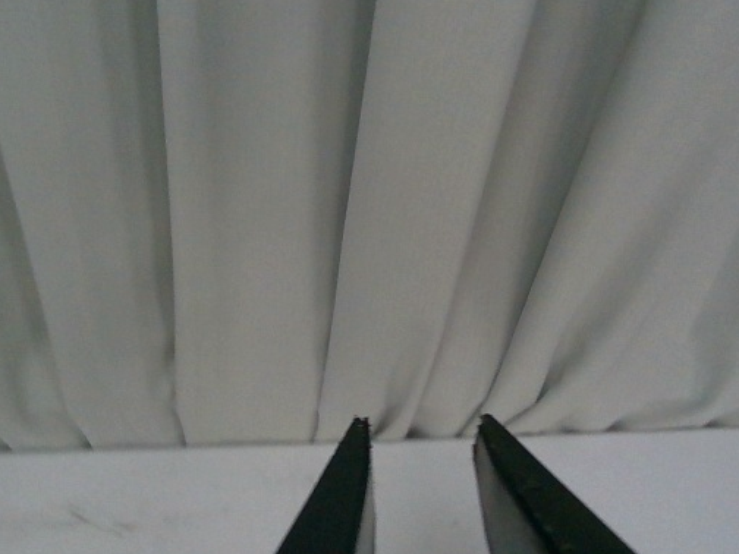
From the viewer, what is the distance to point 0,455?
1.446ft

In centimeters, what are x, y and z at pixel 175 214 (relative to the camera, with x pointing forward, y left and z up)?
(30.2, 10.1, 3.2)

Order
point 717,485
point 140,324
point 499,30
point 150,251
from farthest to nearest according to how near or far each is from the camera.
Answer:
point 717,485, point 140,324, point 150,251, point 499,30

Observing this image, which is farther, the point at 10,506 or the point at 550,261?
the point at 10,506

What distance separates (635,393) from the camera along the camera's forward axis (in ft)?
1.470

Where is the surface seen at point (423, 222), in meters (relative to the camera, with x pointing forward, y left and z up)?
(0.320, -0.029, 0.030)

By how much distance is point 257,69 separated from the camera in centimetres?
26.5

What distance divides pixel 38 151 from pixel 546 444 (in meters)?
0.434

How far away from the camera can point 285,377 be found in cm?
40.0

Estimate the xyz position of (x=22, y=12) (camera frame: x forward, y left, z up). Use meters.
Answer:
(0.239, 0.144, 0.110)

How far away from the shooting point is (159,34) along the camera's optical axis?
0.253m

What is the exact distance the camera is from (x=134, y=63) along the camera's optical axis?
0.258 meters

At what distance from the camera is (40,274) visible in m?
0.319

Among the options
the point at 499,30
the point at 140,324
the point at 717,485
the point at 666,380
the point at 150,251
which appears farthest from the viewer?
the point at 717,485

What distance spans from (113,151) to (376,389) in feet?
0.765

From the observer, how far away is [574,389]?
428 millimetres

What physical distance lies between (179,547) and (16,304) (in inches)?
7.71

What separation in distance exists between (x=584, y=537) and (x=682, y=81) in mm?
285

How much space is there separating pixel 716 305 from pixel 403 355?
0.215m

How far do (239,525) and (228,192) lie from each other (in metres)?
0.249

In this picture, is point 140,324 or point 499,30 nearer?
point 499,30

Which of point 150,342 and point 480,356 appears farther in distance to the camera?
point 480,356

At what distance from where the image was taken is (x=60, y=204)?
298 mm
